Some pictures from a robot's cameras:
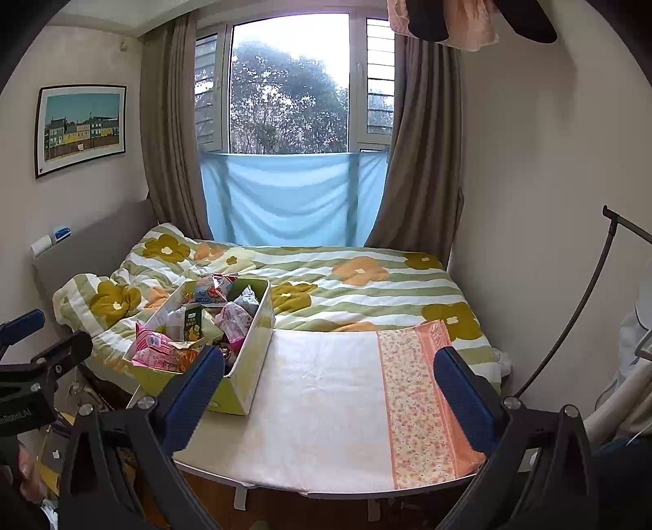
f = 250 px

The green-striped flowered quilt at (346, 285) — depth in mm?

1103

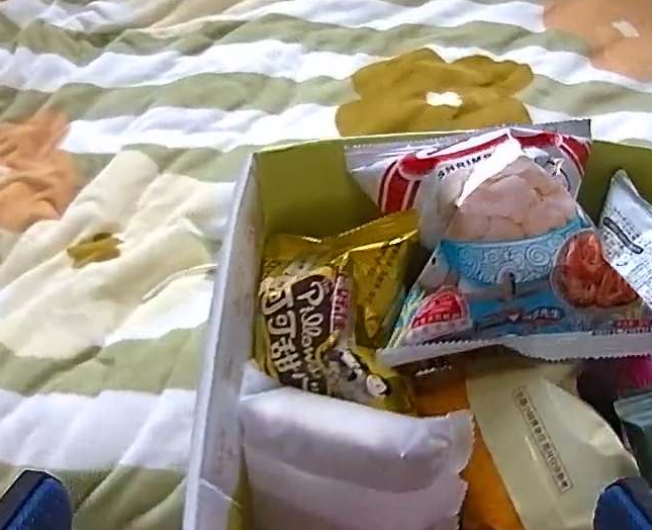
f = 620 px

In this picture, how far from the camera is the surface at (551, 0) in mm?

922

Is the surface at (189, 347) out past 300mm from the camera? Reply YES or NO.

YES

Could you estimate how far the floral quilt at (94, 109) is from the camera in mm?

765

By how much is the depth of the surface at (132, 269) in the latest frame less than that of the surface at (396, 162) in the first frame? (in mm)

665

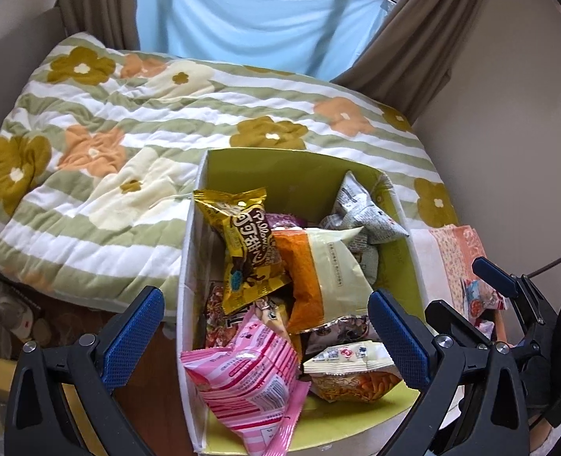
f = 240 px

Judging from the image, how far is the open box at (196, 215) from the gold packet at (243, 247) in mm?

59

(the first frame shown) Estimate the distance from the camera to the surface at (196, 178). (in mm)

1369

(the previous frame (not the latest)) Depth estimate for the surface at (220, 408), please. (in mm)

221

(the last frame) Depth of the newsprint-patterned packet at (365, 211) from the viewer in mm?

280

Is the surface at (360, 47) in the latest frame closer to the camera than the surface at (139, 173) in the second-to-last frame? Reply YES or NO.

NO

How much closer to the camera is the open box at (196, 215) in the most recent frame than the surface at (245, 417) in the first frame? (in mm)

153

